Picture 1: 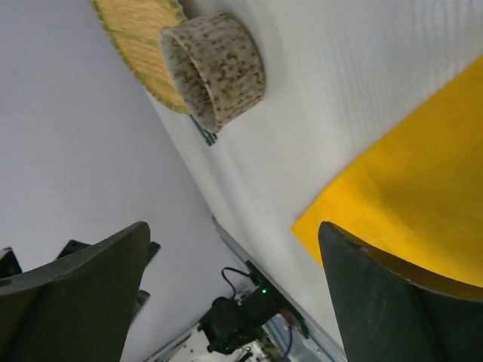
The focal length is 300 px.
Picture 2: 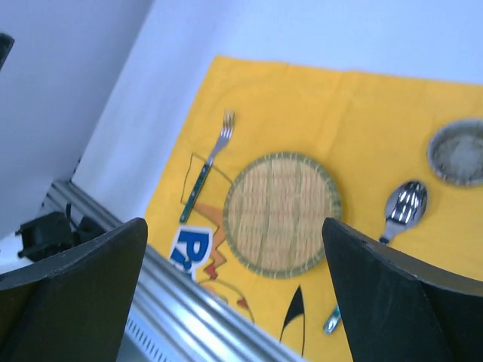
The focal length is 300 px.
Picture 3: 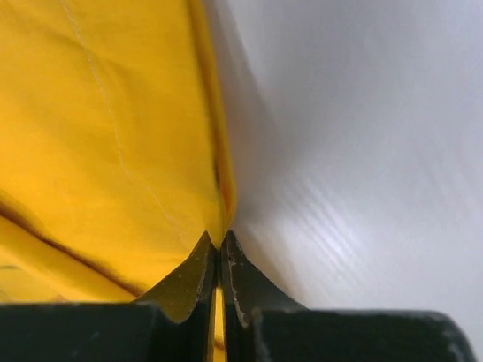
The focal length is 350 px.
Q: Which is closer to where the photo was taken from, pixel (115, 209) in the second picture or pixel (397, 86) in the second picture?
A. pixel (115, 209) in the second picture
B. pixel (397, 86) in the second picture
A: B.
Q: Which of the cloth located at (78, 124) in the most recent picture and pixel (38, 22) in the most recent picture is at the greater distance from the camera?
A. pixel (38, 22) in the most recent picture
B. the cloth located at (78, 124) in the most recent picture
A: B.
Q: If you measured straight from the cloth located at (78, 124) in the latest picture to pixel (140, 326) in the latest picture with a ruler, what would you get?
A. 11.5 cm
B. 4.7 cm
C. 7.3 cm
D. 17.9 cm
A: A.
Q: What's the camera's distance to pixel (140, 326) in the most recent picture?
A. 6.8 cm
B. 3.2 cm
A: B.
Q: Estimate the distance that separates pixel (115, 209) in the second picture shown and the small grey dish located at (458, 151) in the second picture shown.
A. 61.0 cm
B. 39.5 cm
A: A.
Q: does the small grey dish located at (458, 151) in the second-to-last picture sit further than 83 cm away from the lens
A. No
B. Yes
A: A.
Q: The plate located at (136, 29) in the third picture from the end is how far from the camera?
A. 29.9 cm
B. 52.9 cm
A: A.
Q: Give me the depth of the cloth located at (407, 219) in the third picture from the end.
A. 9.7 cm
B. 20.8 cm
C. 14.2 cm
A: C.
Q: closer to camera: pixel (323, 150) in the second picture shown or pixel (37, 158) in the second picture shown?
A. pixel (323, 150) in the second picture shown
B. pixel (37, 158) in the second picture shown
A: A.
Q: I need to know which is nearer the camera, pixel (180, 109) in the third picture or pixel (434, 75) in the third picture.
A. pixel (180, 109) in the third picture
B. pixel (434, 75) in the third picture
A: B.
